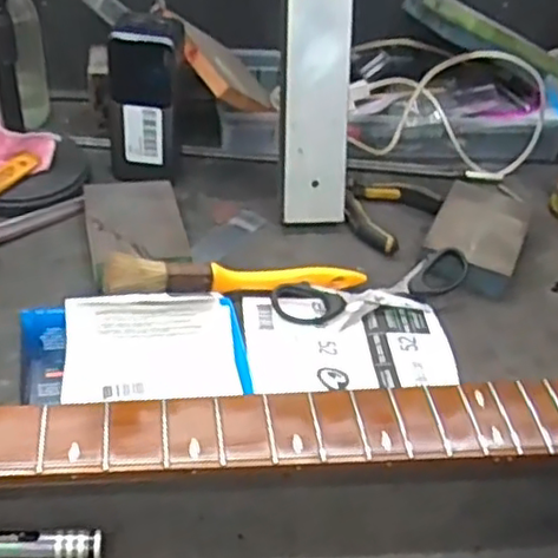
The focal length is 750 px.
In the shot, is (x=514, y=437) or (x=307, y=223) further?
(x=307, y=223)

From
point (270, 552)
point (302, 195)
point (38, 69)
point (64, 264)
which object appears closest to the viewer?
point (270, 552)

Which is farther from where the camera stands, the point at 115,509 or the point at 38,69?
the point at 38,69

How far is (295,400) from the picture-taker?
415 mm

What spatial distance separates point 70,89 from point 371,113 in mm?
292

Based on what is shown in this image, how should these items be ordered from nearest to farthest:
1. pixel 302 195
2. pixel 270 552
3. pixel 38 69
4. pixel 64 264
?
pixel 270 552
pixel 64 264
pixel 302 195
pixel 38 69

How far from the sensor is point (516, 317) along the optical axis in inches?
22.06

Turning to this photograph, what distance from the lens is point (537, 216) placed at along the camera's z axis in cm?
65.9

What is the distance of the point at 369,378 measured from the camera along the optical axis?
498 mm

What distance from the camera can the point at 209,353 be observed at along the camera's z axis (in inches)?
18.49

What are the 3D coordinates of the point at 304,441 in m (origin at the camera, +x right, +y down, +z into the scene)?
(0.014, 0.087, 0.393)

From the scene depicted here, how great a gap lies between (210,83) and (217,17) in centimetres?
12.3

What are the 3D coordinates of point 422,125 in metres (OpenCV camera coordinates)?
(0.135, -0.144, 0.716)

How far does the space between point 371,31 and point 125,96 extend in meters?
0.287

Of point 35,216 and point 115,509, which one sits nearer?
point 115,509

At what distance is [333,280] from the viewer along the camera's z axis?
0.556 m

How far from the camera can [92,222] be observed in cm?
56.4

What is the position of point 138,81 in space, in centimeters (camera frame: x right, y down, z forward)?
(-11.1, -15.5, 59.2)

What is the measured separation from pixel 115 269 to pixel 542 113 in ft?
1.442

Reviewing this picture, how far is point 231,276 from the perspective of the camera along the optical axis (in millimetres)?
533

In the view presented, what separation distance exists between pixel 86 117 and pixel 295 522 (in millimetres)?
450

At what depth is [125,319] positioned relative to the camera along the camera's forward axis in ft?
1.565

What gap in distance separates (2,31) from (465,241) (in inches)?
15.04
